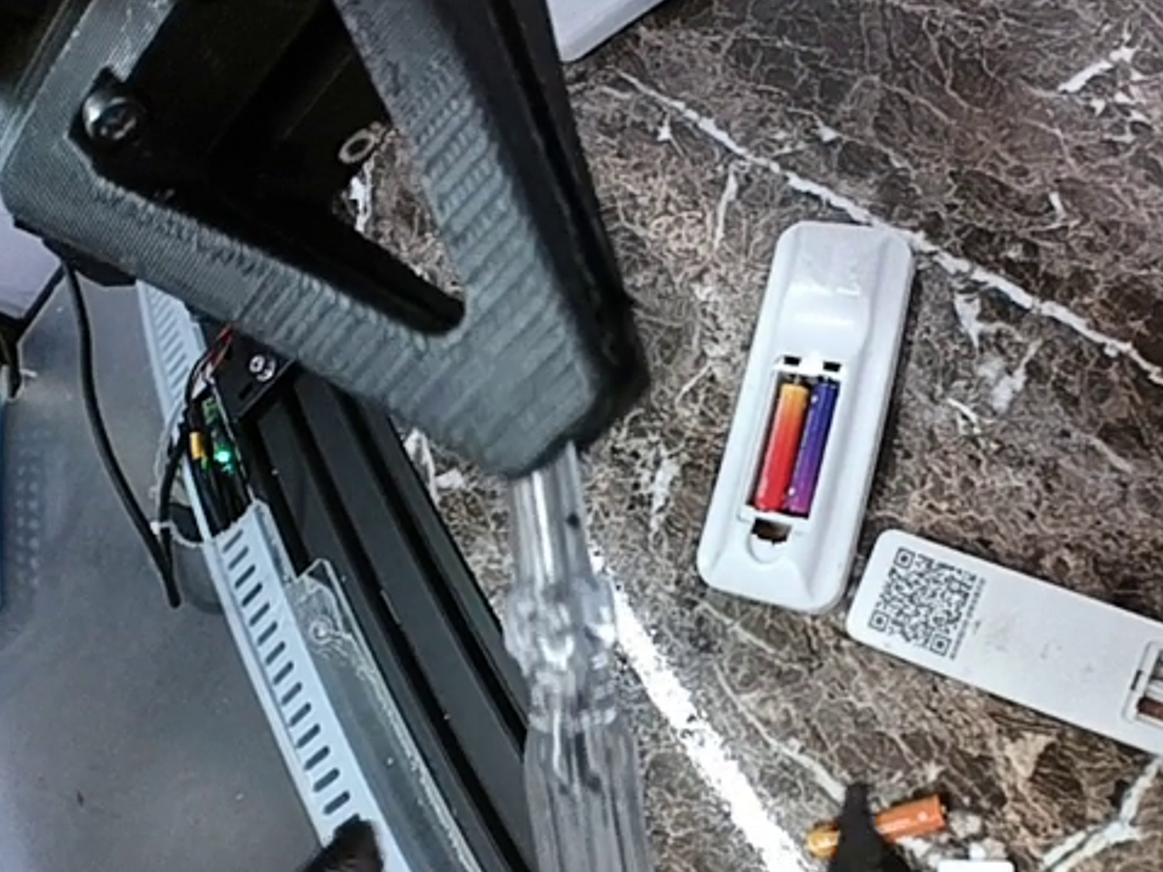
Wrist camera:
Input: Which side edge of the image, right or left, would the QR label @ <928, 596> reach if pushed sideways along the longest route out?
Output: left
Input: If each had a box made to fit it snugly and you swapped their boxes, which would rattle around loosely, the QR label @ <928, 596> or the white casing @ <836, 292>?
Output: the QR label
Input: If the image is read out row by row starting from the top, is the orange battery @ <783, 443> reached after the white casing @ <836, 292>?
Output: yes
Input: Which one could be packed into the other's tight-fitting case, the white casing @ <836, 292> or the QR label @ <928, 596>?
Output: the QR label
